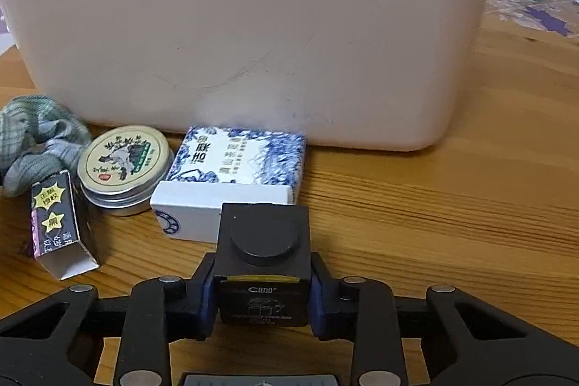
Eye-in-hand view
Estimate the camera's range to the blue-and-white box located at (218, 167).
Approximately 19.1 cm.
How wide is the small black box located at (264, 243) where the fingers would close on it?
Approximately 2.8 cm.
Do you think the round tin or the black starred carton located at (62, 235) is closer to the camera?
The black starred carton.
